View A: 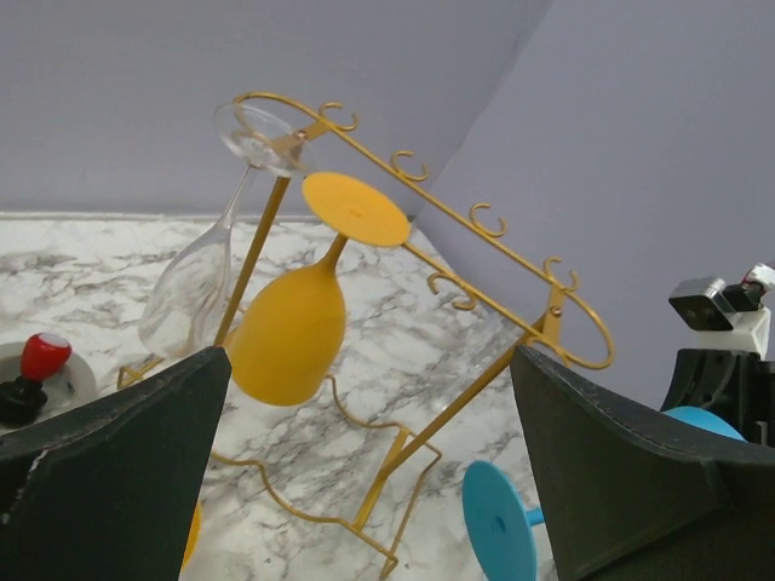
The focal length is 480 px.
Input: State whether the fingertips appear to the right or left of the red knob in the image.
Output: Right.
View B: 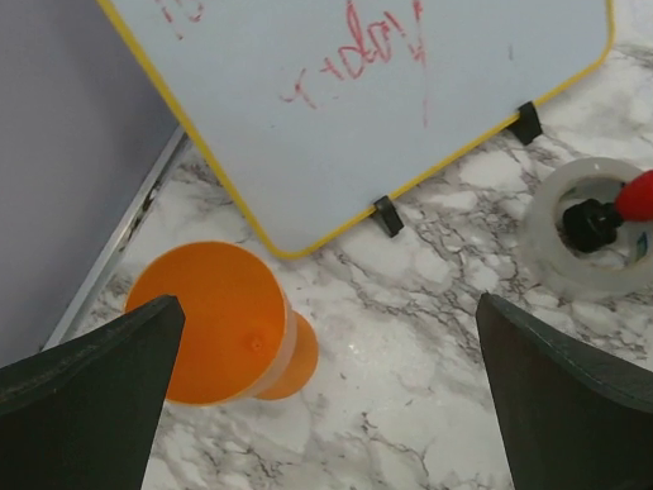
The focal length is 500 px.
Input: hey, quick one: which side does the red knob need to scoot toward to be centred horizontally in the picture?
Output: Left.
